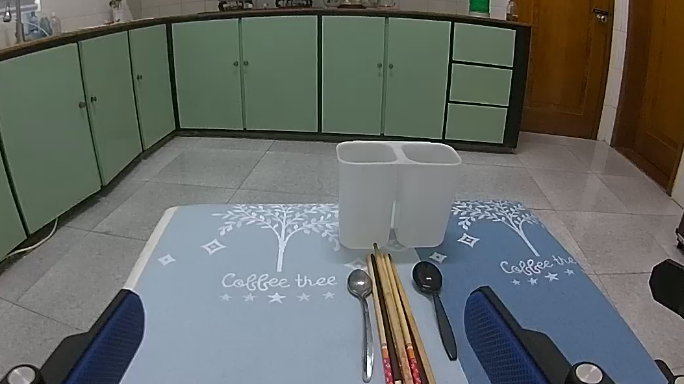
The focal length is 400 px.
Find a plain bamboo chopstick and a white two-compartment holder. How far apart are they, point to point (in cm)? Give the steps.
Plain bamboo chopstick: at (418, 340), depth ≈ 35.3 cm
White two-compartment holder: at (403, 187), depth ≈ 47.2 cm
Gap in the image plane ≈ 14.6 cm
Depth gap = 47.2 − 35.3 = 11.9 cm
Straight-line distance = √(gap in the image plane² + depth gap²) = √(14.6² + 11.9²) = 18.8 cm
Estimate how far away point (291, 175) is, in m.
1.970
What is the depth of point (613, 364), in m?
0.282
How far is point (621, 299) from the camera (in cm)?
99.9
